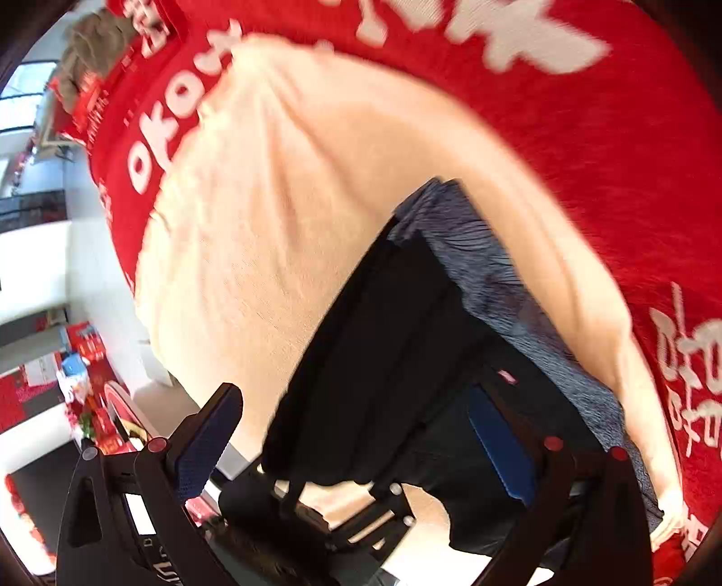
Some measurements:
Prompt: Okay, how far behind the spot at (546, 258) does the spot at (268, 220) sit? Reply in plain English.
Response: By about 6.2 centimeters.

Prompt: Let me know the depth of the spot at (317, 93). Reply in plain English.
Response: 19.6 centimeters.

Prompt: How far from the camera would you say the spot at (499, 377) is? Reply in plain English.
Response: 18.2 centimeters, roughly.

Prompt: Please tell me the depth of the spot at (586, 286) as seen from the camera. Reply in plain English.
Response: Close to 16.1 centimeters.

